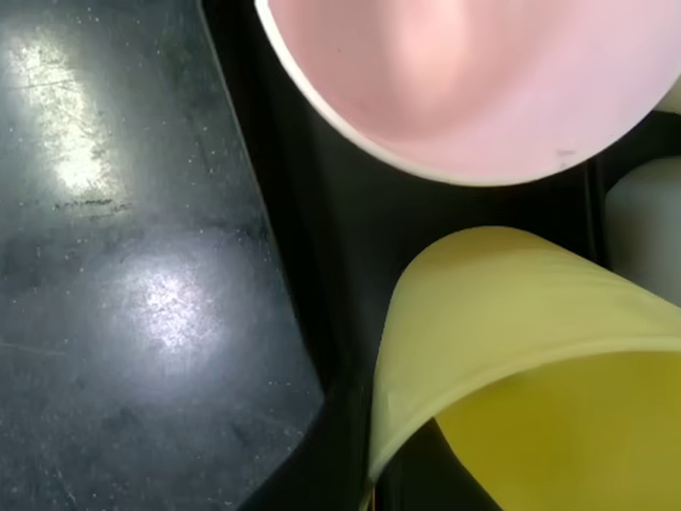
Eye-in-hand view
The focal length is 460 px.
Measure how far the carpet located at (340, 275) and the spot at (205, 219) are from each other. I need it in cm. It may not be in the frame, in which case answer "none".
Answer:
none
